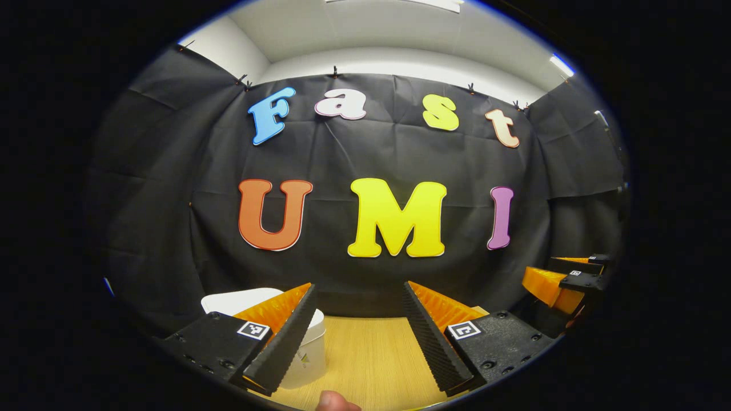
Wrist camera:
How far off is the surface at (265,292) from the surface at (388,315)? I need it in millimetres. 502 mm
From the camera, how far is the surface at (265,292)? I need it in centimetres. 34.3 cm
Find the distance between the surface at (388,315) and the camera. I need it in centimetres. 62.0 cm
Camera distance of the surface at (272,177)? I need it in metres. 0.628 m
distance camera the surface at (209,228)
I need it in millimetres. 563 mm
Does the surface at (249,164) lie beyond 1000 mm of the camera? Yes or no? no
